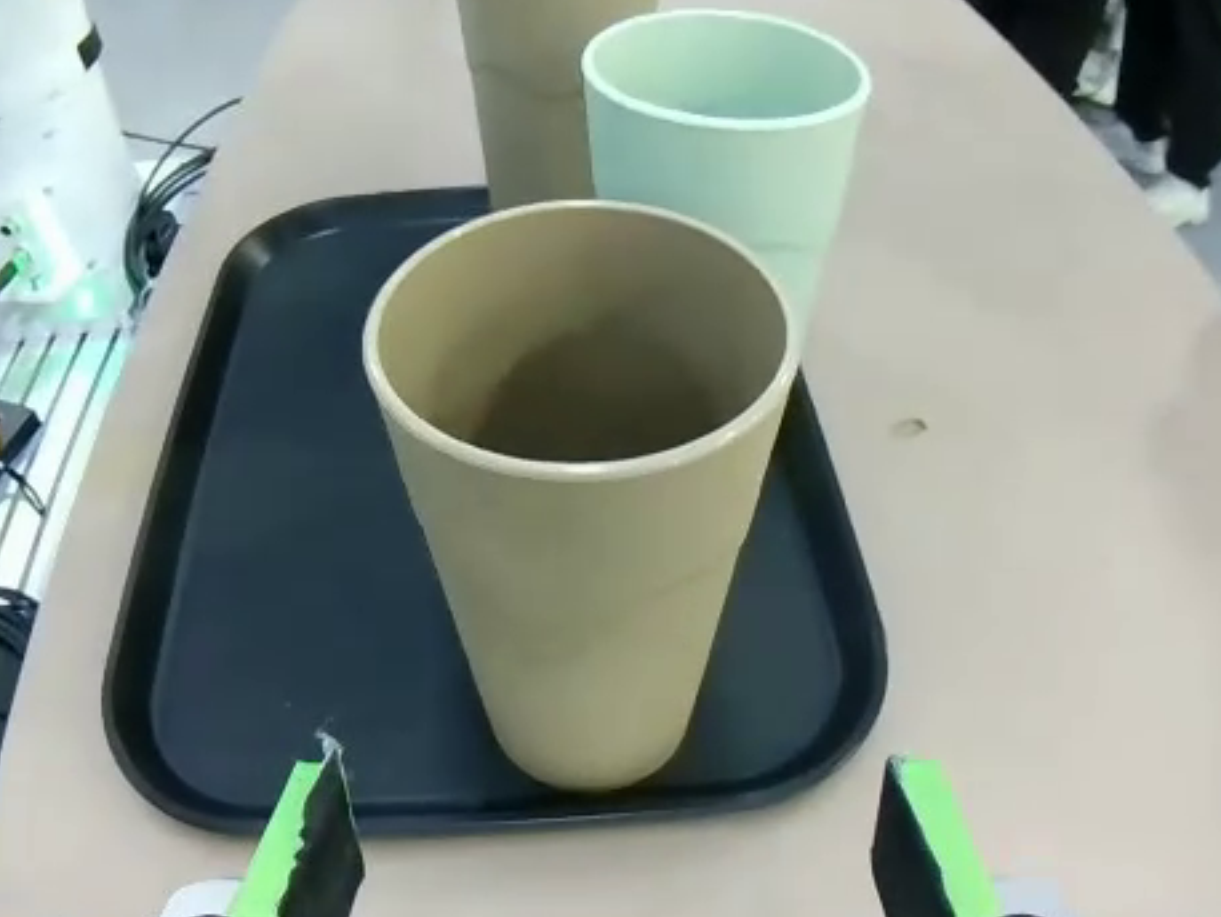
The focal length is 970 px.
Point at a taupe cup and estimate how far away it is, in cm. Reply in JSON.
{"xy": [579, 363], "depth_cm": 24.8}
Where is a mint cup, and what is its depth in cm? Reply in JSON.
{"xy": [777, 137], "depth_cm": 24.2}
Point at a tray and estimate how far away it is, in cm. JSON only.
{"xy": [283, 614], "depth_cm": 32.7}
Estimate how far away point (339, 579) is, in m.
0.336
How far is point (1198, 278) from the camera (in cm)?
46.4
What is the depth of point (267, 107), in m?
0.586
